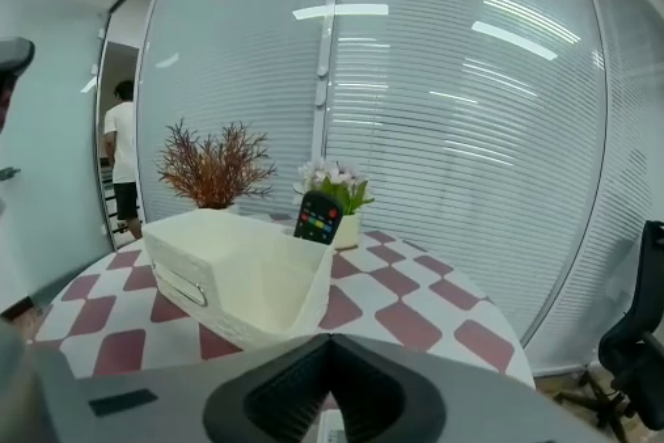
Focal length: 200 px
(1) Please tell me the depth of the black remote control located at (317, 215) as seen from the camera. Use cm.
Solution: 20.7 cm.
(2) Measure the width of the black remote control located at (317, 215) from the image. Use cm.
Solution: 4.7 cm.
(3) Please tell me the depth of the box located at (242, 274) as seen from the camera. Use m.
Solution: 0.188 m.
